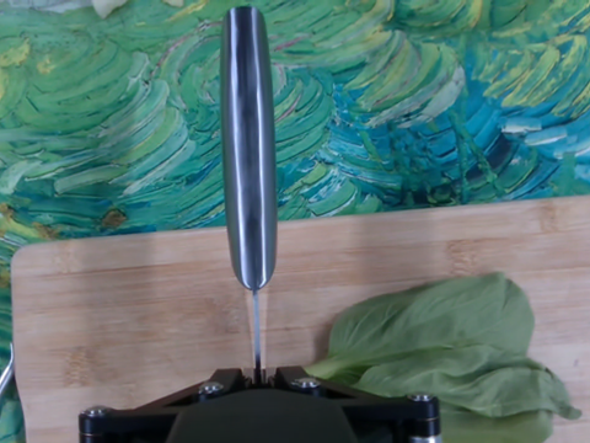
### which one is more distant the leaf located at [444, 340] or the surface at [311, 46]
the surface at [311, 46]

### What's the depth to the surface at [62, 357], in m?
approximately 0.275 m

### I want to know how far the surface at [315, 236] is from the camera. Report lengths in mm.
approximately 292 mm

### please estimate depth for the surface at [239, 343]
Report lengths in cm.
approximately 28.2 cm

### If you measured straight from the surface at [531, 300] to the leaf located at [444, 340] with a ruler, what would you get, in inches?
approximately 2.2 in

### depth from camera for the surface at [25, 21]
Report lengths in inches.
approximately 12.4 in

